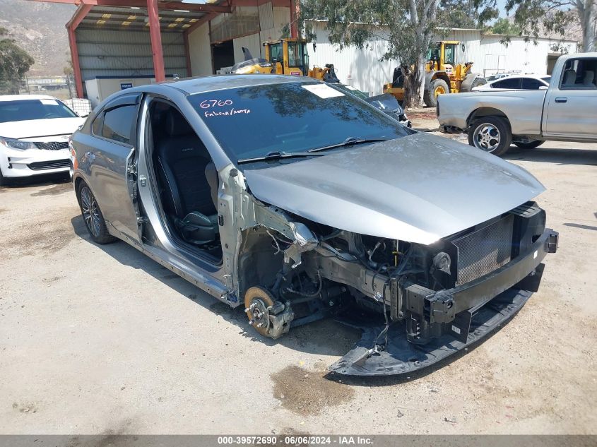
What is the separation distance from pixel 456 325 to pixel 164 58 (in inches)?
1411

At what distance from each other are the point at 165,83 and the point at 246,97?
2.89ft

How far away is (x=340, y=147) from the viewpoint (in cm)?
384

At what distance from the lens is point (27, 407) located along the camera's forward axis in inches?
121

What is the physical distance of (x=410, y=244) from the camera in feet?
9.46

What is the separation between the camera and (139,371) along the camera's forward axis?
337 cm

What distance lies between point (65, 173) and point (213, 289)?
8.31 meters

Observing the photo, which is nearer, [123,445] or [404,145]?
[123,445]

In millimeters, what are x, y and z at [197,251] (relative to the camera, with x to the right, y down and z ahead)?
(-831, 232, 4172)

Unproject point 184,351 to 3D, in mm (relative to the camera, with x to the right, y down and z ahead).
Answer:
(-800, 899, 3566)

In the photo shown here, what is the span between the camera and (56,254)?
5.74 m

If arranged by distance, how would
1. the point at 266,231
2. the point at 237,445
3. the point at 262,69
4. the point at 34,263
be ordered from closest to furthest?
the point at 237,445 < the point at 266,231 < the point at 34,263 < the point at 262,69

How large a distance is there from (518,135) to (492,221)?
7.36 metres

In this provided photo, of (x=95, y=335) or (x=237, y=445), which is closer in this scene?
(x=237, y=445)

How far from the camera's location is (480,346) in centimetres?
337

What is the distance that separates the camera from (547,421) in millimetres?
2658

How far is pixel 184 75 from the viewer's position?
36375 millimetres

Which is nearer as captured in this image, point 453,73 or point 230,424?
point 230,424

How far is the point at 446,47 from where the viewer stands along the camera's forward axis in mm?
24094

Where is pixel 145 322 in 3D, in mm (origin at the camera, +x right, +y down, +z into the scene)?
(-1210, 784, 4023)

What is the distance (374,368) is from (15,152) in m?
8.68

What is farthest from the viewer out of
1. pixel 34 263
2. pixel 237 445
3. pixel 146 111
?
pixel 34 263

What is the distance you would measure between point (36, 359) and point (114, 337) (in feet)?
1.76
